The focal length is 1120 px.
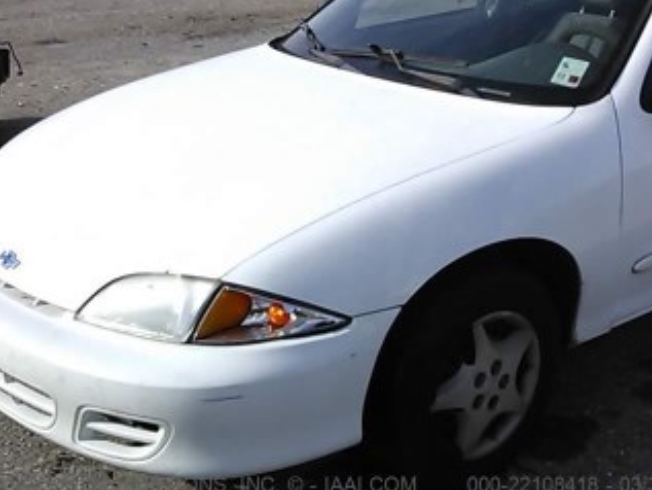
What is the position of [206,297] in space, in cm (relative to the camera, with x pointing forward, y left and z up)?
(272, 28, -13)

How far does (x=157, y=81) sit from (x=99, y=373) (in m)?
1.66

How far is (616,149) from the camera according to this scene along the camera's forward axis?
3.28m

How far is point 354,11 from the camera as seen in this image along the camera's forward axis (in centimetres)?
429

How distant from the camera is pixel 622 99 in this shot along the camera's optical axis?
3335 millimetres

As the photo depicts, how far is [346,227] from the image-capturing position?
110 inches

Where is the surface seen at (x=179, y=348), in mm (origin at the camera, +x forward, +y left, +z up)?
(2720, 344, -248)

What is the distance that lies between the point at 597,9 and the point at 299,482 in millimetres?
1793

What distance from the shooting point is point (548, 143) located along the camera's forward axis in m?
3.16

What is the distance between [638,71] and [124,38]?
7.97 meters

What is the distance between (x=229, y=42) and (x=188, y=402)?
8.02 metres

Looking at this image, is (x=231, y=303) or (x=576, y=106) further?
(x=576, y=106)

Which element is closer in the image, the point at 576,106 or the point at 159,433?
the point at 159,433

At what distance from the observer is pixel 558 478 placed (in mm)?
3320

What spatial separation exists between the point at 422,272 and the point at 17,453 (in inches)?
59.1

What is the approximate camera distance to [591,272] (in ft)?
10.8

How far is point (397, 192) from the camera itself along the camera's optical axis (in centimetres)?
290

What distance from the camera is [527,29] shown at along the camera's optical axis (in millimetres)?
3704

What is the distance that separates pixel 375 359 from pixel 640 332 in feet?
5.96

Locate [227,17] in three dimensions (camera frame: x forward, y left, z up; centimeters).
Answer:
(1201, 103, 241)
